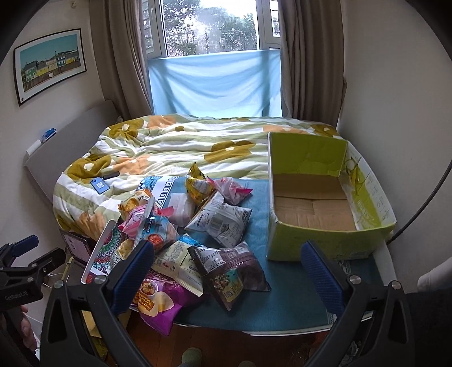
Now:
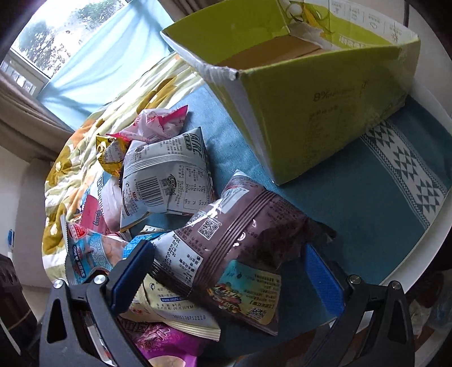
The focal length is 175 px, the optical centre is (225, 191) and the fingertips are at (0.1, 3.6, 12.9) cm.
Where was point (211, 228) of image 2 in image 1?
[232, 255]
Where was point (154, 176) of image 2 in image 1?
[222, 220]
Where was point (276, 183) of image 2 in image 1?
[266, 257]
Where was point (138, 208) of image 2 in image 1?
[204, 226]
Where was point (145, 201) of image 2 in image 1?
[210, 227]
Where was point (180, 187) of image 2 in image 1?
[229, 232]
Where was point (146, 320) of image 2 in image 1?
[162, 272]
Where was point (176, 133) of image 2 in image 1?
[238, 201]
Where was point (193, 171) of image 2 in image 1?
[238, 229]
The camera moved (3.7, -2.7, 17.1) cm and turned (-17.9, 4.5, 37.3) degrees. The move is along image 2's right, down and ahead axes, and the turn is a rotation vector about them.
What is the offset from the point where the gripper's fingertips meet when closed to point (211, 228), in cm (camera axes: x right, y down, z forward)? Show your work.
Same point in image 1: (232, 255)
Lens distortion: small
Without the rotation = (232, 255) rotated by (17.9, -4.5, -37.3) degrees = (238, 189)
Shift in y = 189 − 228 = -39 px
Pixels from centre = 189 − 191 = -2 px
Depth = (focal length × move down − pixels from centre × move ahead) / shift = (175 × (-2.7) − (-2) × 17.1) / (-39) = (-472.5 − (-34.2)) / (-39) = -438.3 / (-39) = 11.2 cm
Right of the camera = (x − centre x) × depth / focal length = (211 − 225) × 11.2 / 175 = -0.9 cm
Down from the camera = (y − centre y) × depth / focal length = (228 − 191) × 11.2 / 175 = 2.4 cm
From the fingertips = (right, down, depth) − fingertips = (-0.9, 2.4, 11.2) − (0.1, 3.6, 12.9) = (-1.0, -1.2, -1.7) cm
Between the fingers? maybe
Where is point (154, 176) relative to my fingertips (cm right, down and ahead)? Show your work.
Same point in image 1: (222, 220)
Lens distortion: too large to triangulate
Estimated depth ≈ 14.6 cm
Right of the camera ≈ -6.3 cm
Down from the camera ≈ -1.4 cm
From the fingertips = (right, down, depth) − fingertips = (-6.3, -1.4, 14.6) − (0.1, 3.6, 12.9) = (-6.4, -5.0, 1.7) cm
Between the fingers? no
